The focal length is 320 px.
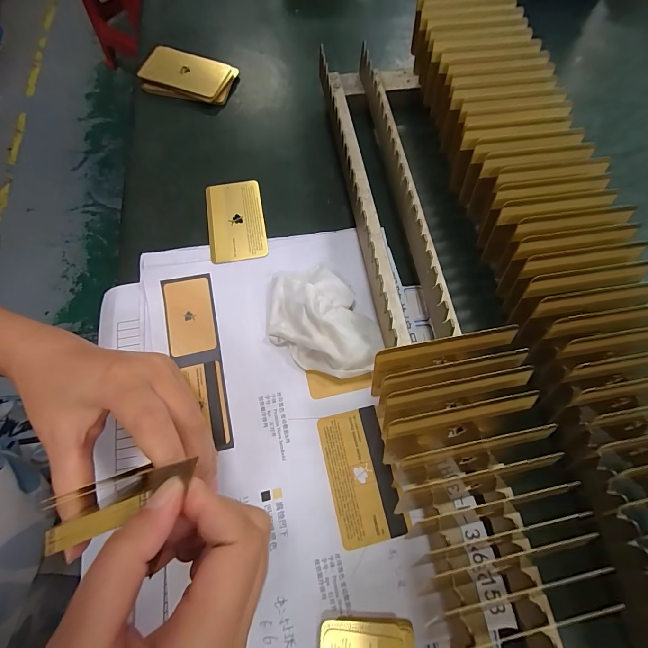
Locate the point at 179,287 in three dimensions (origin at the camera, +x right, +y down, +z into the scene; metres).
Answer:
(-0.121, -0.031, 0.269)

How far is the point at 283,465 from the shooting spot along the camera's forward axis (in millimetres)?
229

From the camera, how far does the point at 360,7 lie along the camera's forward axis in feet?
1.278

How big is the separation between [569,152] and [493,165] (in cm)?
5.6

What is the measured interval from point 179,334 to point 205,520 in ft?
0.523

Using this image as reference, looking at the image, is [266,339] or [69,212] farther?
[69,212]

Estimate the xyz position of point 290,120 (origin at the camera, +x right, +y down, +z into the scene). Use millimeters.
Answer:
(-36, -219, 344)

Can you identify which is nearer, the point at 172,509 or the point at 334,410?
the point at 172,509

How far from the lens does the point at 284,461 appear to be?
0.230 m

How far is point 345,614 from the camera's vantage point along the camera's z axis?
0.204 m

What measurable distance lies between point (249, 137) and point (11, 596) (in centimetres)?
42.9

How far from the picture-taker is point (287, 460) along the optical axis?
23.0cm

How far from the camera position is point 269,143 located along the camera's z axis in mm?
334

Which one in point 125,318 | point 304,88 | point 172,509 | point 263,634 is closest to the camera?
point 172,509

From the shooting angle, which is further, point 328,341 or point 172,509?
point 328,341

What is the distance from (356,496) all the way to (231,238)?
0.230 meters

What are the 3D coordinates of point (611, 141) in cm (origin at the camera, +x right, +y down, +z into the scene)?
(30.1, -19.1, 33.6)

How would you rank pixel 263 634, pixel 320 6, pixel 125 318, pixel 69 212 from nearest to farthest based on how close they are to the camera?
pixel 263 634 → pixel 125 318 → pixel 320 6 → pixel 69 212

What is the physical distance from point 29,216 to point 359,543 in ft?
4.958

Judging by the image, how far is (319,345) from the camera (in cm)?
23.2

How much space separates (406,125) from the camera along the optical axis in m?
0.343

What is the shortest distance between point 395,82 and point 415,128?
0.160 ft

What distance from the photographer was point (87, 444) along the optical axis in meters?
0.188
